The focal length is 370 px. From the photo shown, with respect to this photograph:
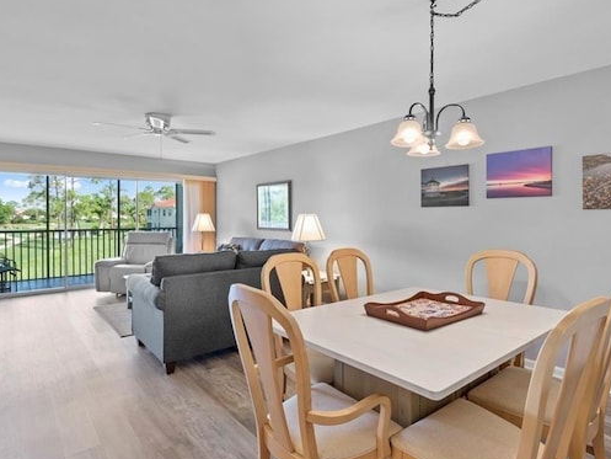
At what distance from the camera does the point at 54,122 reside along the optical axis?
4128mm

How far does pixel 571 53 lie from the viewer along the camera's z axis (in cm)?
253

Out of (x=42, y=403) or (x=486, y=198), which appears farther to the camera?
(x=486, y=198)

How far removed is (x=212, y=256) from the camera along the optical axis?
329 cm

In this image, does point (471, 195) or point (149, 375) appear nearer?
point (149, 375)

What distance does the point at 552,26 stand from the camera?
7.14 ft

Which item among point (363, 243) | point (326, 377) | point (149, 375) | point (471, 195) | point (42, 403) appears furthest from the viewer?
point (363, 243)

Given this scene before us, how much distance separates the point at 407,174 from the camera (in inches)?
160

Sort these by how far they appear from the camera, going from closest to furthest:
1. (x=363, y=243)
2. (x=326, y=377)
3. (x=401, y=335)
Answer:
(x=401, y=335), (x=326, y=377), (x=363, y=243)

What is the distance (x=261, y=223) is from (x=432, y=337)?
4.89 metres

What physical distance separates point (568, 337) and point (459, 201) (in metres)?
2.77

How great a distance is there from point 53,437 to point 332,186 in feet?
12.5

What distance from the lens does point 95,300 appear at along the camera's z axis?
529 centimetres

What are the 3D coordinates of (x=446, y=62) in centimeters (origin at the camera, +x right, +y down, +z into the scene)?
(100, -119, 265)

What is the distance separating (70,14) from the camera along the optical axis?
1921 millimetres

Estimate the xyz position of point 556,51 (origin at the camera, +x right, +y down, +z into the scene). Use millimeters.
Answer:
(1649, -1177, 2487)

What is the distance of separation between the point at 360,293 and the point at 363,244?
0.60 meters

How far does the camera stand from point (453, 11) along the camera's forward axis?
6.53 feet

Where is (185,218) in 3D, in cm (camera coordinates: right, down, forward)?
(-236, -22, 723)

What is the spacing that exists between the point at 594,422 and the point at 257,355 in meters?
1.42

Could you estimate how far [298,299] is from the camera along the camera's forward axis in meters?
2.44

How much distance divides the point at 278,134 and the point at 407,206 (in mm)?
1980
